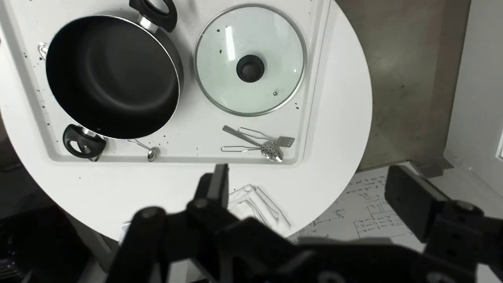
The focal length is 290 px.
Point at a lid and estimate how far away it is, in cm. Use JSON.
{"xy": [250, 61], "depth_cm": 59.9}
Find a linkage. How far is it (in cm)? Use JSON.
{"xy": [173, 235], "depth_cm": 10.8}
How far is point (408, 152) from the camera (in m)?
1.550
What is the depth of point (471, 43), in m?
1.219
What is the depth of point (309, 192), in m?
0.793
